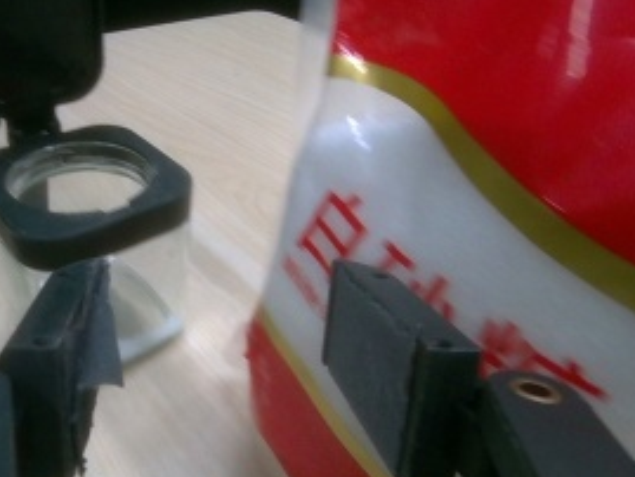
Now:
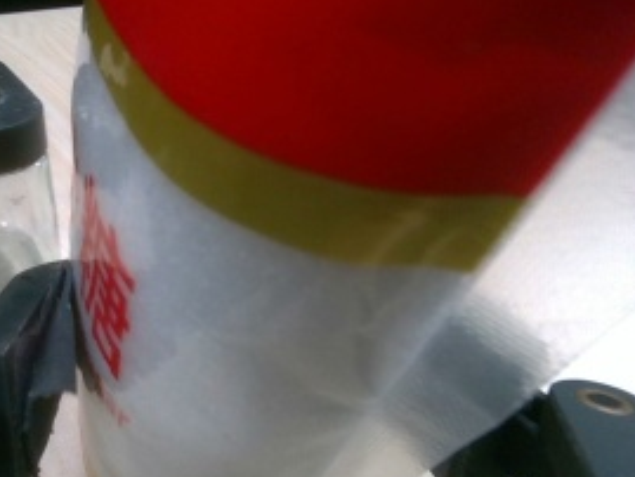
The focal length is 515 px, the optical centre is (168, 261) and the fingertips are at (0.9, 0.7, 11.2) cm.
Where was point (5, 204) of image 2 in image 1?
[155, 257]
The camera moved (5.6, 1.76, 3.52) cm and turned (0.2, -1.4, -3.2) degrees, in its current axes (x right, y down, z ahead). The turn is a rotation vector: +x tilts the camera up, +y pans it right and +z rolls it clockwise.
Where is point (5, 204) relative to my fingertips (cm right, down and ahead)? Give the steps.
In image 1: (155, 257)
Lens distortion: small
With the camera's turn undone = (155, 257) rotated by (-0.2, 1.4, 3.2) degrees = (168, 258)
Shift in x = 168 − 5 = 163 px
Pixels from centre = 168 − 168 = 0 px
Depth = (focal length × move right − pixels from centre × move ahead) / shift = (515 × 5.6 − 0 × 3.52) / 163 = (2884 − 0) / 163 = 2884 / 163 = 17.7 cm
Right of the camera = (x − centre x) × depth / focal length = (5 − 168) × 17.7 / 515 = -5.6 cm
Down from the camera = (y − centre y) × depth / focal length = (204 − 261) × 17.7 / 515 = -2.0 cm
Offset = (right, down, depth) − fingertips = (-5.6, -2.0, 17.7) − (0.9, 0.7, 11.2) = (-6.5, -2.7, 6.5) cm
Between the fingers? no
